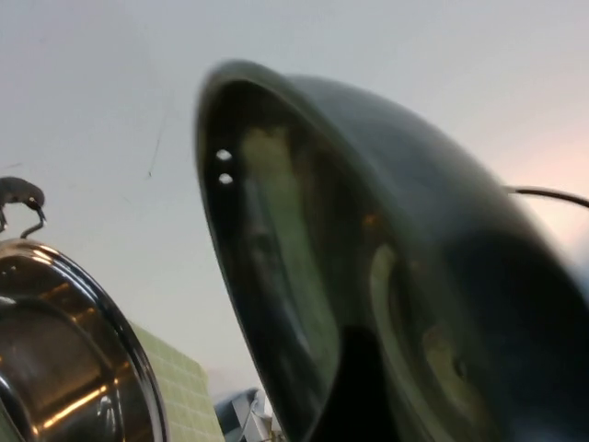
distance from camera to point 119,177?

639 millimetres

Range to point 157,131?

605 millimetres

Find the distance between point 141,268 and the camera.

743 millimetres

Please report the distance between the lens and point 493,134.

670 millimetres

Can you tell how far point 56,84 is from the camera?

545 millimetres

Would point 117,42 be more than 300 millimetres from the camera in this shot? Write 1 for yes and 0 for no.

1

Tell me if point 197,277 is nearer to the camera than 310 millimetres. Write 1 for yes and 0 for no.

0

